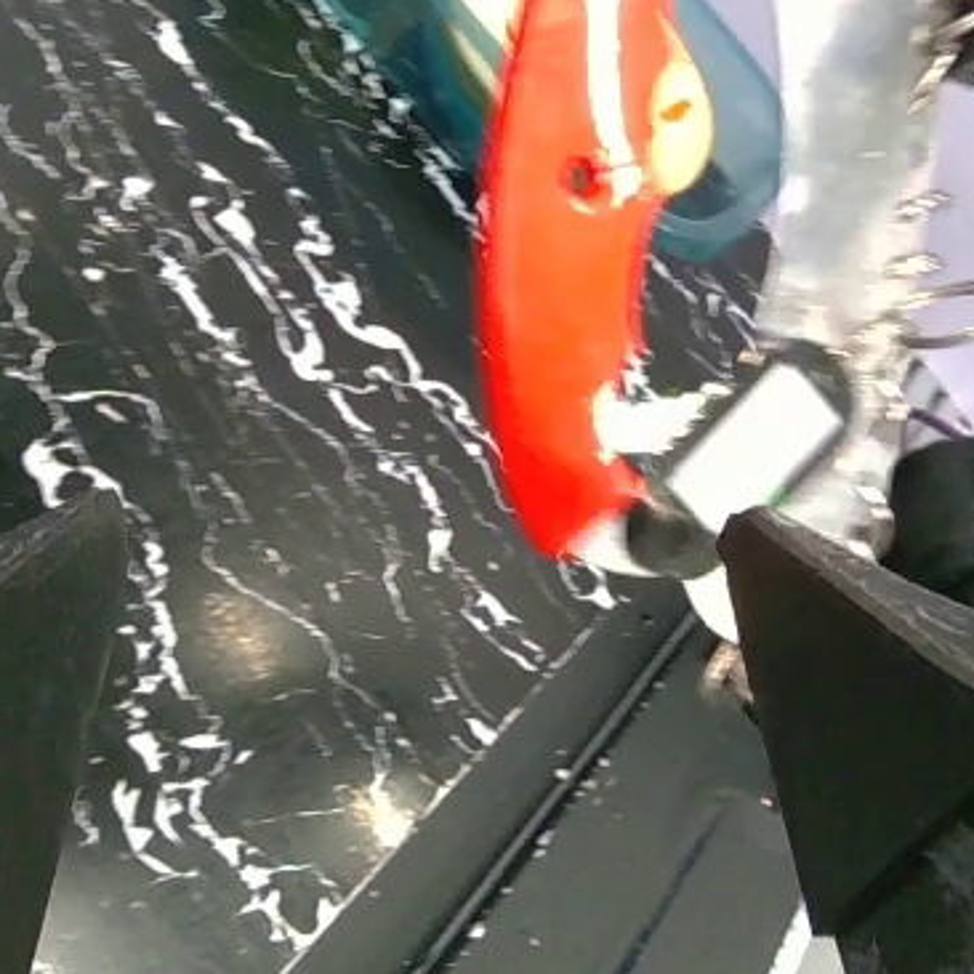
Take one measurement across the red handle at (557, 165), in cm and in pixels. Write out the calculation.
Physical size ≈ 2.5 cm
Edges: (488, 157), (649, 177)
Size in the image = √((649 − 488)² + (177 − 157)²) = 162 px
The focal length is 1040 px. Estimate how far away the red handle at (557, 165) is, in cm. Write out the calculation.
Distance from the camera = focal length × physical size / size in the image = 1040 × 2.5 / 162 = 16.0 cm
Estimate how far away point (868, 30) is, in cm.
17.5
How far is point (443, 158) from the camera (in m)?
0.60
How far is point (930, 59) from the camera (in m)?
0.18
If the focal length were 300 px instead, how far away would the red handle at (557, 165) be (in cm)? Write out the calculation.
Distance from the camera = focal length × physical size / size in the image = 300 × 2.5 / 162 = 4.6 cm
